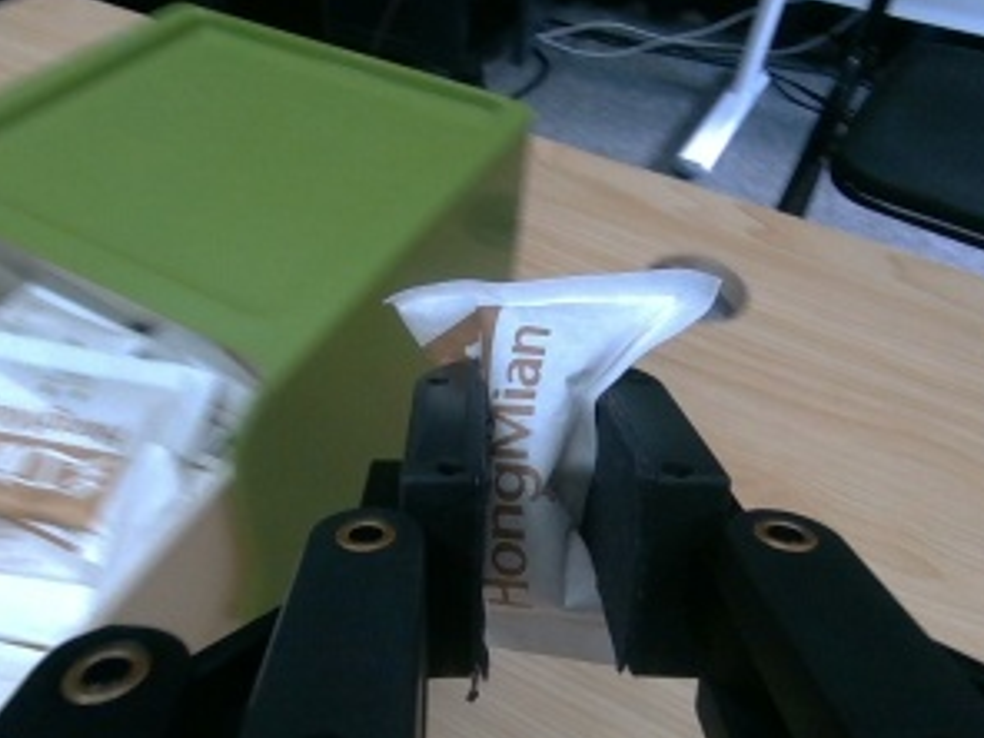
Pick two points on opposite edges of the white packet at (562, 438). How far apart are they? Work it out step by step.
Actual size ≈ 5.4 cm
Edges: (554, 279), (574, 657)
Size in pixels = √((574 - 554)² + (657 - 279)²) = 379 px
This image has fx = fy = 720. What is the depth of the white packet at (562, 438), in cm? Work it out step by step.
Distance = focal length · actual size / size in pixels = 720 · 5.4 / 379 = 10.3 cm
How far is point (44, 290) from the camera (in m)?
0.215
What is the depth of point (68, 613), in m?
0.154
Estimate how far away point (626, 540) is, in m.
0.082
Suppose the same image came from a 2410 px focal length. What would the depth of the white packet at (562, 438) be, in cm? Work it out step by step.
Distance = focal length · actual size / size in pixels = 2410 · 5.4 / 379 = 34.3 cm
